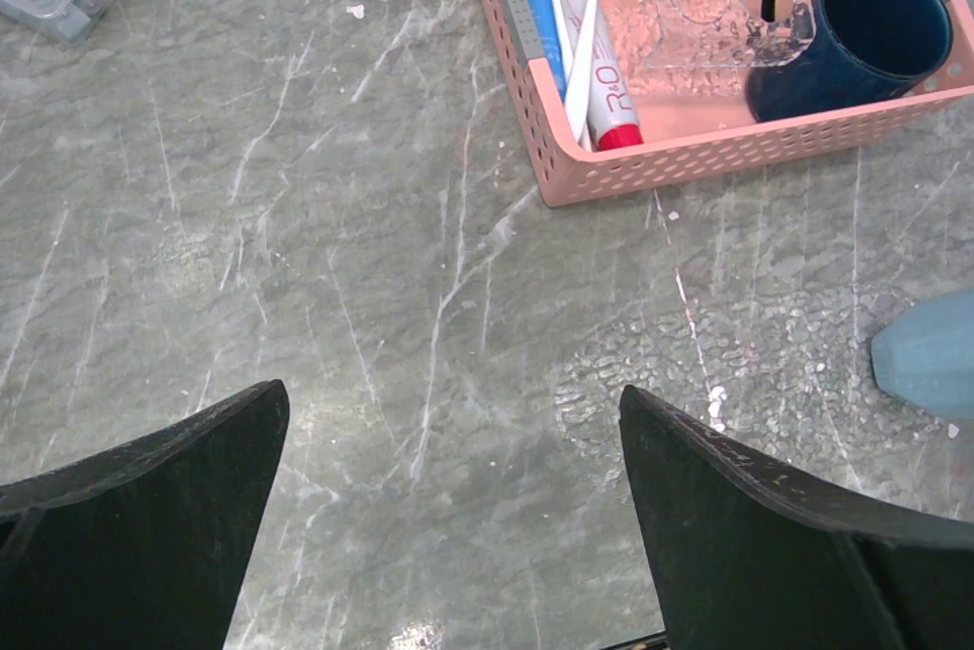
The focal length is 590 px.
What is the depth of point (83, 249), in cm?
34.2
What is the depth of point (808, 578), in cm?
6.6
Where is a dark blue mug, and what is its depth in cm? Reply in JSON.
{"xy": [852, 81], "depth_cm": 35.0}
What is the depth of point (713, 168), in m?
0.385
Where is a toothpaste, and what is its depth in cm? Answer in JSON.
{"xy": [613, 121], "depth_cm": 37.4}
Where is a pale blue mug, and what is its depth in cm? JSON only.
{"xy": [959, 355], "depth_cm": 32.3}
